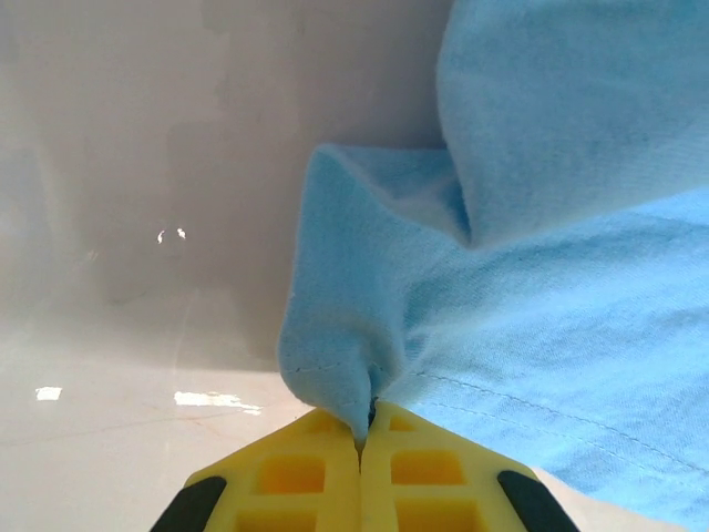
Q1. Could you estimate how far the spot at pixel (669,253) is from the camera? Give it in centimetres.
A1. 9.7cm

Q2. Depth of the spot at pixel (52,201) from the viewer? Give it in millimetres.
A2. 79mm

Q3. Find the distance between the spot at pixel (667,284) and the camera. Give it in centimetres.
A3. 10.1cm

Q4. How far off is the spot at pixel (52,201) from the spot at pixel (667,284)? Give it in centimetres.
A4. 13.2cm

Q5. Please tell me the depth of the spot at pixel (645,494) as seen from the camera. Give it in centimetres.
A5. 13.5cm

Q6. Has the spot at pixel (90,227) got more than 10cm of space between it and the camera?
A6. no

